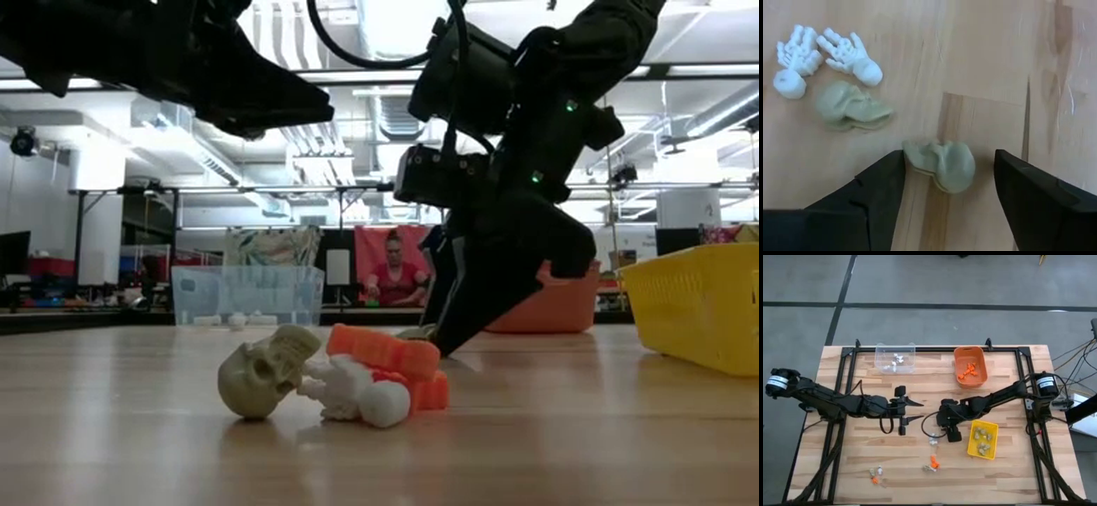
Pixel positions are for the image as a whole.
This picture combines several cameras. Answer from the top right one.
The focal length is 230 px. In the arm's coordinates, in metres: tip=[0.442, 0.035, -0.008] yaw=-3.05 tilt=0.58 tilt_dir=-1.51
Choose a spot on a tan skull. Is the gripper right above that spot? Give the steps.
Tan skull: pixel (942, 164)
Where the gripper would land: (953, 162)
Gap right in the image ≈ -0.006 m
Gap up in the image ≈ -0.001 m
Image right, in the arm's axes = (cos(yaw), sin(yaw)) = (cos(-3.05), sin(-3.05)) = (-0.996, -0.091)
Image up, in the arm's axes = (-sin(yaw), cos(yaw)) = (0.091, -0.996)
Move = gap right × image right + gap up × image up = -0.006 × (-0.996, -0.091) + (-0.001) × (0.091, -0.996) = (0.006, 0.002) m
Target = tip + move = (0.442, 0.035) + (0.006, 0.002) = (0.448, 0.037) m
Distance to move = √(0.006² + 0.002²) = 0.006 m
Lined up (within 0.02 m)? 0.006 < 0.02, so yes
